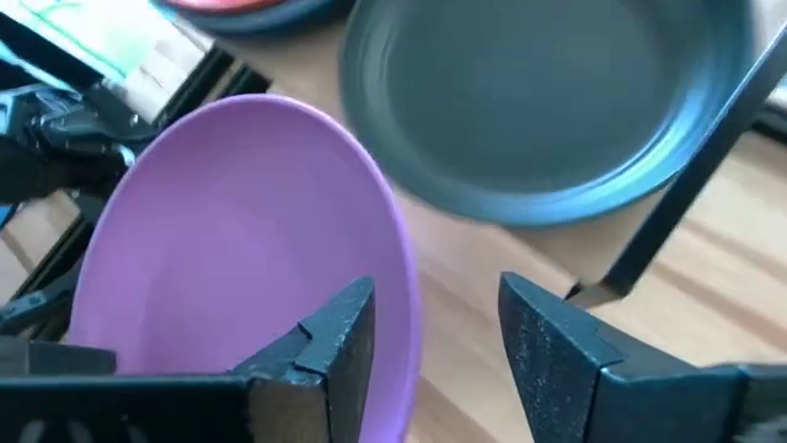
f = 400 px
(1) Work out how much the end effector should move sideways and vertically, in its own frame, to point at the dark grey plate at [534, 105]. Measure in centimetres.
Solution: 5.6 centimetres to the right, 4.0 centimetres up
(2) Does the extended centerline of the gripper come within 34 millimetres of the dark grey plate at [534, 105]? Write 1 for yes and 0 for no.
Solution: 0
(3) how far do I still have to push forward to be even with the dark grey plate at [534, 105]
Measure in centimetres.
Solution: 11.0 centimetres
